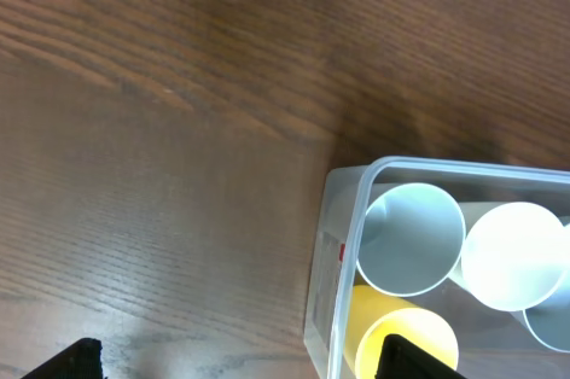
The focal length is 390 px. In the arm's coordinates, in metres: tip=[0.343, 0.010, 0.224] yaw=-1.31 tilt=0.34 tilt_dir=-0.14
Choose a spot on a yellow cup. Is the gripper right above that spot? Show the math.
Yellow cup: pixel (383, 315)
Spot straight below the gripper: (192, 217)
Gap right in the picture ≈ 0.125 m
Gap up in the picture ≈ -0.057 m
Picture right, in the arm's axes = (cos(yaw), sin(yaw)) = (cos(-1.31), sin(-1.31)) = (0.258, -0.966)
Picture up, in the arm's axes = (-sin(yaw), cos(yaw)) = (0.966, 0.258)
Move = gap right × picture right + gap up × picture up = 0.125 × (0.258, -0.966) + (-0.057) × (0.966, 0.258) = (-0.023, -0.135) m
Target = tip + move = (0.343, 0.010) + (-0.023, -0.135) = (0.320, -0.125) m
Distance to move = √((-0.023)² + (-0.135)²) = 0.137 m
Lined up (within 0.02 m)? 0.137 ≥ 0.02, so no
